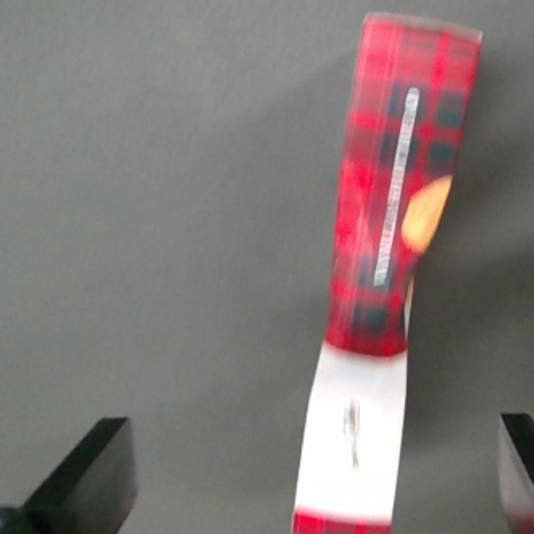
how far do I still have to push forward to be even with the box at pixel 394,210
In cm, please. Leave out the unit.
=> 6.3
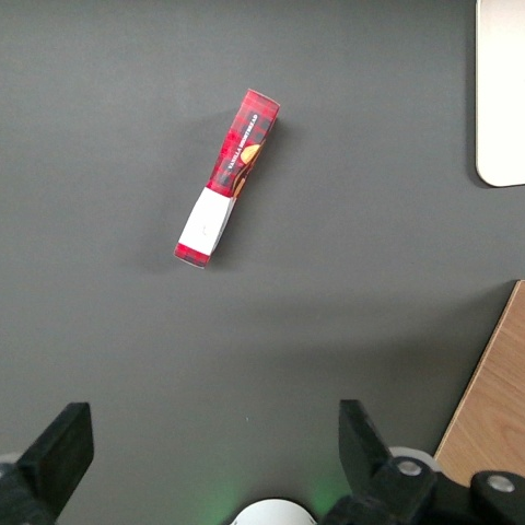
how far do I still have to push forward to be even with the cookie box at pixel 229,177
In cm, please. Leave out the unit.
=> 34.4
